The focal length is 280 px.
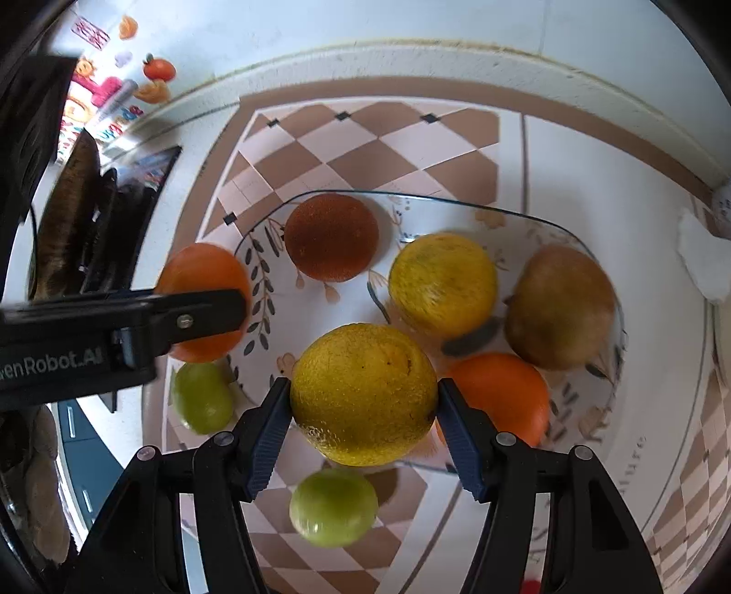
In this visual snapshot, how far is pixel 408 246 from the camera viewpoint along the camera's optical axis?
13.9 cm

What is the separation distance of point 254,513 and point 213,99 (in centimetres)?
50.0

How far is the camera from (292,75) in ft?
0.750

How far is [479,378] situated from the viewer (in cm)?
12.1

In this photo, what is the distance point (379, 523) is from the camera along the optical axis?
170mm

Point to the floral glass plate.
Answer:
(590, 411)

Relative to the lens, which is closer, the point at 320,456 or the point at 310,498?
the point at 310,498

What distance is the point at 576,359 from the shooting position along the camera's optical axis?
0.347 ft

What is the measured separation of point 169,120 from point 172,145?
2.51 inches

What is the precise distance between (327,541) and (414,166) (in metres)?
0.268

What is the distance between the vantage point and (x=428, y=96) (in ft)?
0.669

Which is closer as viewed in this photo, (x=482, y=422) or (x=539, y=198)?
(x=482, y=422)

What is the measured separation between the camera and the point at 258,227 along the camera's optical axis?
0.639 ft

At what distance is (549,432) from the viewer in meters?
0.136

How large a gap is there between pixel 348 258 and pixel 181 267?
0.292 feet

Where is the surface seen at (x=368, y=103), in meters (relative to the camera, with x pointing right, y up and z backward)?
(0.005, 0.199, -0.219)

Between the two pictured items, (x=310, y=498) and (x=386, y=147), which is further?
(x=386, y=147)

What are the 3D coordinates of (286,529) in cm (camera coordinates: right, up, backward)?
(-6.9, -19.6, -18.8)

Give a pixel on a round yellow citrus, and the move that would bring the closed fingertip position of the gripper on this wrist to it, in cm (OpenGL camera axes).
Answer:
(364,394), offset (-0.1, 0.9, 4.1)
